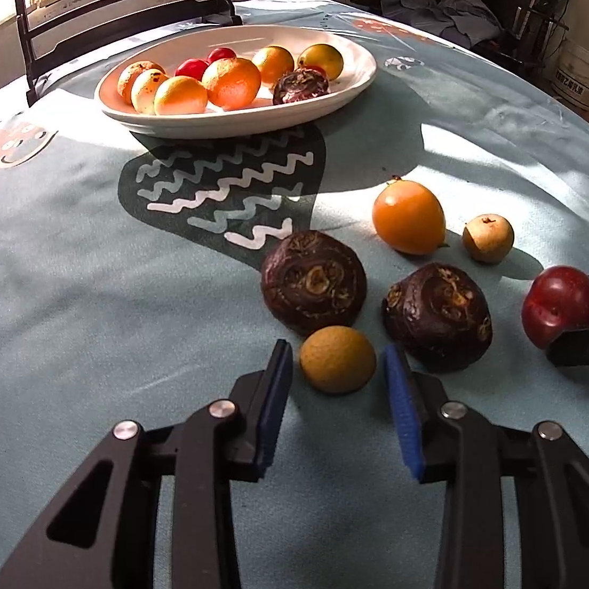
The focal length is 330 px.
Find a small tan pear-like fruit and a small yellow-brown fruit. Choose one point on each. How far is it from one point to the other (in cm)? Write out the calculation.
Small tan pear-like fruit: pixel (488, 238), depth ≈ 15.6 cm
Small yellow-brown fruit: pixel (337, 359), depth ≈ 11.2 cm
Offset in the image plane ≈ 9.0 cm
Depth offset = 15.6 - 11.2 = 4.4 cm
Distance = √(offset in the image plane² + depth offset²) = √(9.0² + 4.4²) = 10.0 cm
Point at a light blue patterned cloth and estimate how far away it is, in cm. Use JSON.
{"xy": [69, 273], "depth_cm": 13.6}
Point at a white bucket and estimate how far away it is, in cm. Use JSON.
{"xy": [579, 75], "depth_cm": 87.1}
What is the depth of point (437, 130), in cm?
24.5
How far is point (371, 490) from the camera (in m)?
0.10
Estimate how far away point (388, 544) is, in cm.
8.6
